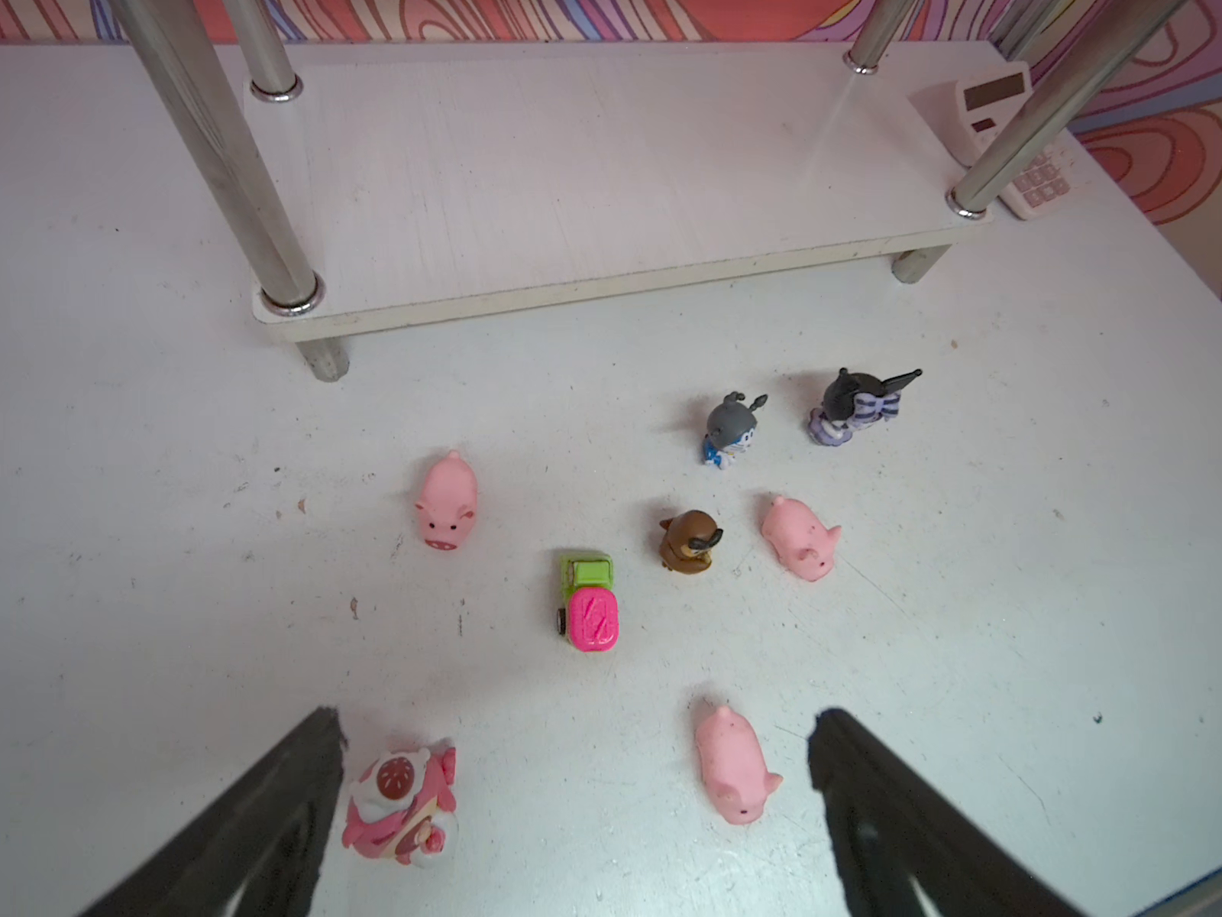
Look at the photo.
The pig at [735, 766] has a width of 3.1 centimetres.
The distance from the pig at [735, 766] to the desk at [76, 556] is 34.4 centimetres.
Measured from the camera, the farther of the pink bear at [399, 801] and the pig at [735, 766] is the pig.
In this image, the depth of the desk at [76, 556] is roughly 26.3 centimetres.
